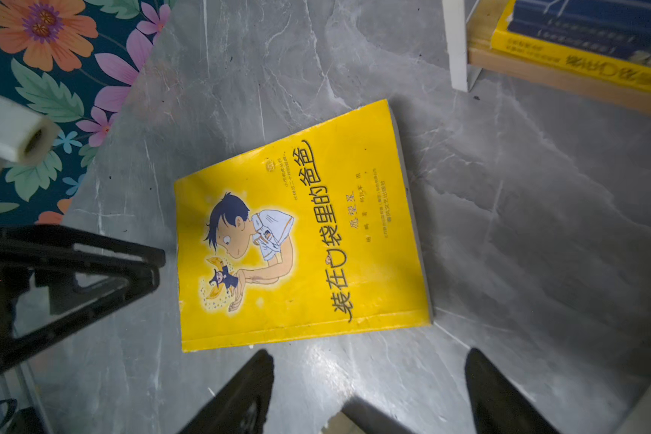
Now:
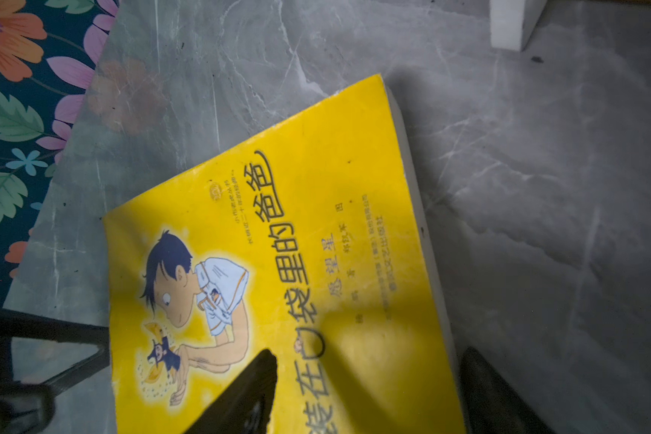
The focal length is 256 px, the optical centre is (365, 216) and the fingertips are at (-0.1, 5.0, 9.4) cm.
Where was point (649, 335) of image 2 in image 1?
[521, 242]
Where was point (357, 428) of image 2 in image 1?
[366, 303]
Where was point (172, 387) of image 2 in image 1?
[231, 298]
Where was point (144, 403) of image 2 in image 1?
[206, 313]
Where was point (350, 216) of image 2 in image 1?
[365, 181]
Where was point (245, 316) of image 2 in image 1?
[291, 246]
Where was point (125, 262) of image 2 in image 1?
[191, 216]
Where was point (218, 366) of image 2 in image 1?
[269, 279]
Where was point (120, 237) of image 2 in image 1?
[186, 198]
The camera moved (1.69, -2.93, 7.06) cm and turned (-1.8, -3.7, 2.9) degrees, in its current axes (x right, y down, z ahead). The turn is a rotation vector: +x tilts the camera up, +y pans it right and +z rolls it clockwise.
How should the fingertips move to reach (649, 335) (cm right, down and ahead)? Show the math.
Same point in image 1: (521, 242)
Lens distortion: small
With the camera's turn undone = (521, 242) rotated by (1.8, 3.7, -2.9) degrees = (545, 226)
Disparity in y = 226 - 335 = -109 px
Pixels from centre = 226 - 216 = 10 px
Depth = (focal length * move down - pixels from centre * move ahead) / disparity = (256 * (-2.93) - 10 * 7.06) / (-109) = (-750.08 - 70.6) / (-109) = -820.68 / (-109) = 7.5 cm
Right of the camera: about 8.4 cm
Down from the camera: about 3.3 cm
From the fingertips = (right, down, depth) - fingertips = (8.4, 3.3, 7.5) - (-0.1, 5.0, 9.4) = (8.5, -1.7, -1.9) cm
Between the fingers? no
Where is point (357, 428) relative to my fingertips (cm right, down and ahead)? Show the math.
Same point in image 1: (366, 303)
Lens distortion: small
With the camera's turn undone = (366, 303) rotated by (1.8, 3.7, -2.9) degrees = (387, 294)
Disparity in y = 294 - 428 = -134 px
Pixels from centre = 294 - 216 = 78 px
Depth = (focal length * move down - pixels from centre * move ahead) / disparity = (256 * (-2.93) - 78 * 7.06) / (-134) = (-750.08 - 550.68) / (-134) = -1300.76 / (-134) = 9.7 cm
Right of the camera: about -0.3 cm
Down from the camera: about 7.6 cm
From the fingertips = (right, down, depth) - fingertips = (-0.3, 7.6, 9.7) - (-0.1, 5.0, 9.4) = (-0.2, 2.6, 0.3) cm
Between the fingers? no
